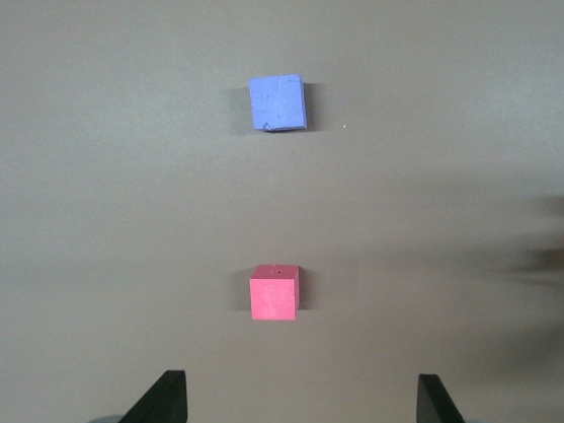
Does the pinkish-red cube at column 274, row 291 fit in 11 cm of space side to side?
Yes.
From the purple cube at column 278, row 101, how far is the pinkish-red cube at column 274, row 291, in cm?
24.0
